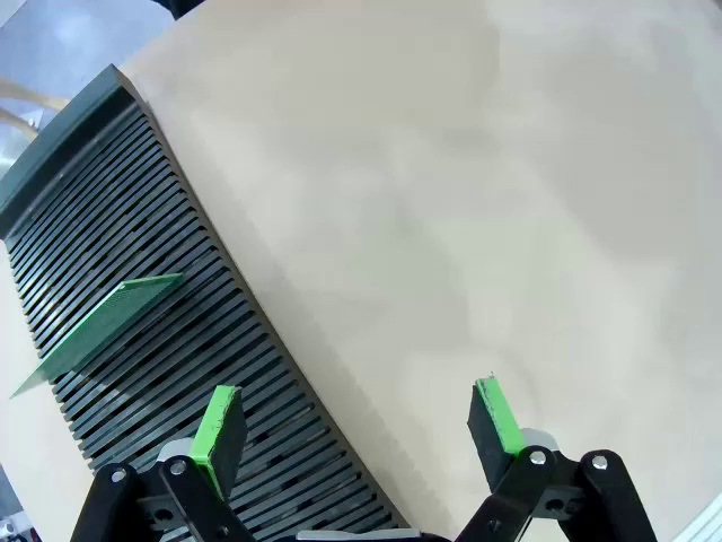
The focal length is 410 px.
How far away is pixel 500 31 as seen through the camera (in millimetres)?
265

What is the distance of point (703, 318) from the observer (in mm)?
223

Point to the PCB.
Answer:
[107,322]

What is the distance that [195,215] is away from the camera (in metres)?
0.246

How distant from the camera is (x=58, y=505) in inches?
9.59

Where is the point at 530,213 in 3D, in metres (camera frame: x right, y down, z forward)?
(0.109, -0.041, 0.246)

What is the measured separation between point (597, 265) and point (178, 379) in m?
0.277

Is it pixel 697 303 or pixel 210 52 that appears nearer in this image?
pixel 697 303

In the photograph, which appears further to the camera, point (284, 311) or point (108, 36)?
point (108, 36)

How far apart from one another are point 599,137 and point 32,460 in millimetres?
535

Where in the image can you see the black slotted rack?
(227, 340)

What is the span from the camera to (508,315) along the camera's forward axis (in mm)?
239

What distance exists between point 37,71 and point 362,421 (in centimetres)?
246.6

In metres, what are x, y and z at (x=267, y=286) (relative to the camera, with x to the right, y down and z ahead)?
(-0.059, 0.006, 0.256)

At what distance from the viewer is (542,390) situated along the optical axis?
0.231 metres

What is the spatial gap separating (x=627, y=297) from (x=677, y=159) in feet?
0.406

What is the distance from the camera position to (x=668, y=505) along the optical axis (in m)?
0.206

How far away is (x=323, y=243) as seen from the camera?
25.6 cm

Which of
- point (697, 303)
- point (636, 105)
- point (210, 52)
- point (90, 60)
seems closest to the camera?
point (697, 303)
